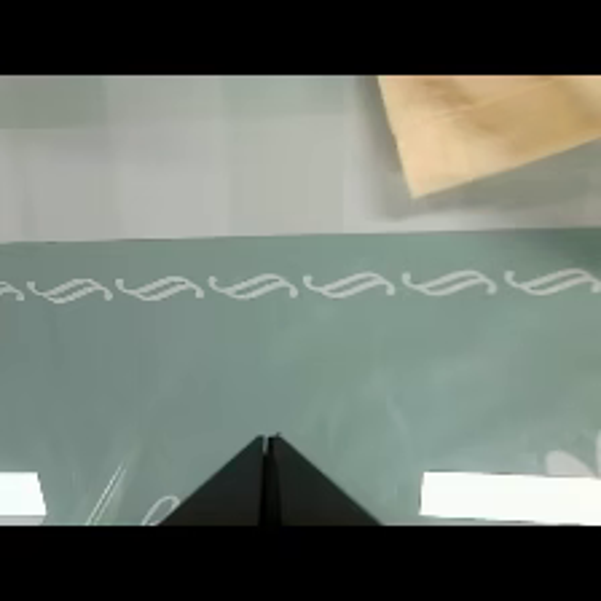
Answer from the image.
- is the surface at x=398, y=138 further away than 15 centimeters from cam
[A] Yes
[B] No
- [A]
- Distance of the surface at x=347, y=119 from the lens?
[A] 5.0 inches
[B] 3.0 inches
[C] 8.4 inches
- [C]
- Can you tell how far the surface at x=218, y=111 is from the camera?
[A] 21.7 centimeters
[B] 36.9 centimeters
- [A]
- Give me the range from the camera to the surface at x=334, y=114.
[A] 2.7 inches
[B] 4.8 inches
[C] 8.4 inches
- [C]
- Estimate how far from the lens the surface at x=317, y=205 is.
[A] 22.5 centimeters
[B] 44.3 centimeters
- [A]
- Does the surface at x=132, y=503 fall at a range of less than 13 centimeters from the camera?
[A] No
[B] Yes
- [A]
